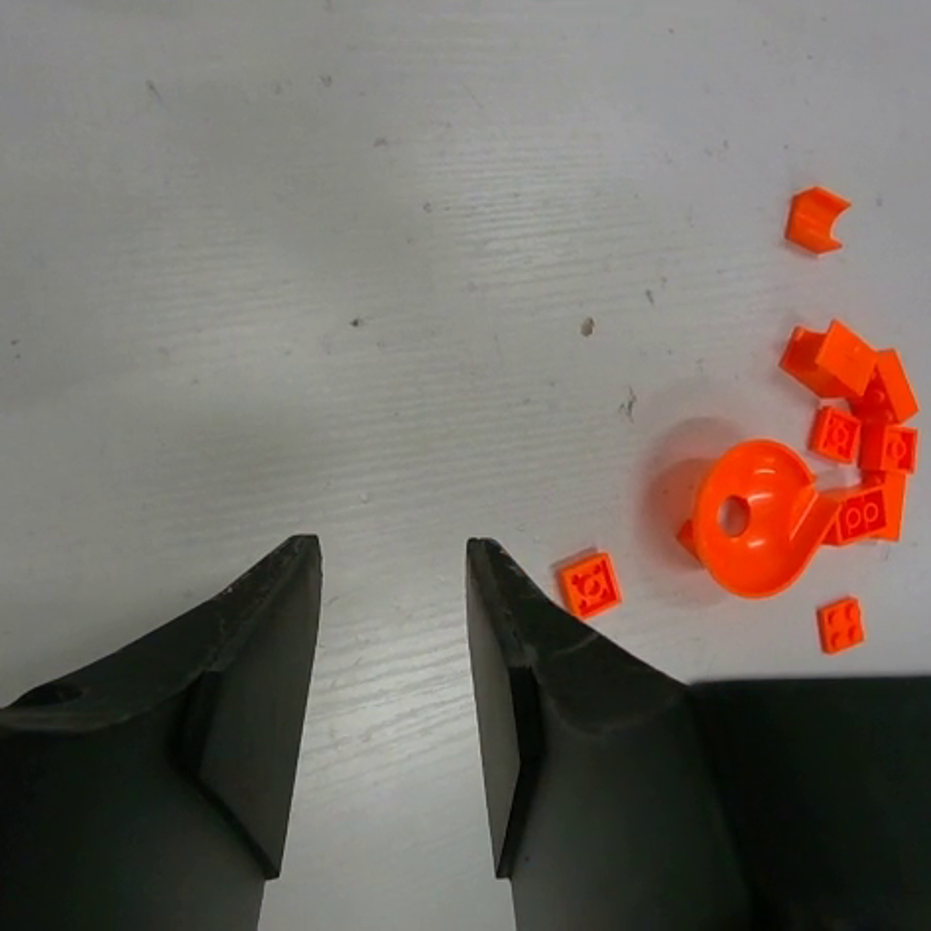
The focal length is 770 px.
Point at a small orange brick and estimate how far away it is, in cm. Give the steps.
Pixel: (589, 581)
Opposite edges: (580, 560), (598, 612)
Span in the image = sqrt((598 - 580)**2 + (612 - 560)**2) = 55 px
Actual span ~ 1.7 cm
Depth = focal length * actual span / span in the image = 770 * 1.7 / 55 = 23.8 cm
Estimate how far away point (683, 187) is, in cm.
23.9
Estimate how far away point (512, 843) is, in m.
0.09
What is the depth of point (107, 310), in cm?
18.2
